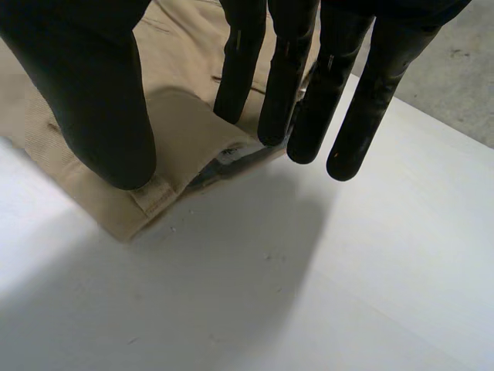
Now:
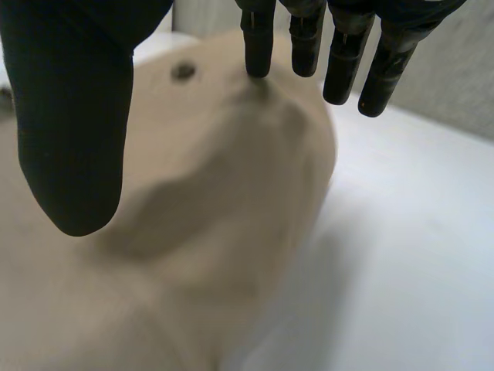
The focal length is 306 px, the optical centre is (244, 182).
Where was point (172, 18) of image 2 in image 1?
out of view
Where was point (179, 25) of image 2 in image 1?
out of view
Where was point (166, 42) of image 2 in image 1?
out of view
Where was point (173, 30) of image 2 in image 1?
out of view
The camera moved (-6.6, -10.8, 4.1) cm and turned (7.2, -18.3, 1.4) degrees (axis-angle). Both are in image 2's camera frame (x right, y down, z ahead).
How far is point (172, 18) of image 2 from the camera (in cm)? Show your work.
Match in image 1: out of view, so can't triangulate
Depth ≈ 83.3 cm
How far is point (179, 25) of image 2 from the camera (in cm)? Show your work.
Match in image 1: out of view, so can't triangulate
Depth ≈ 84.4 cm
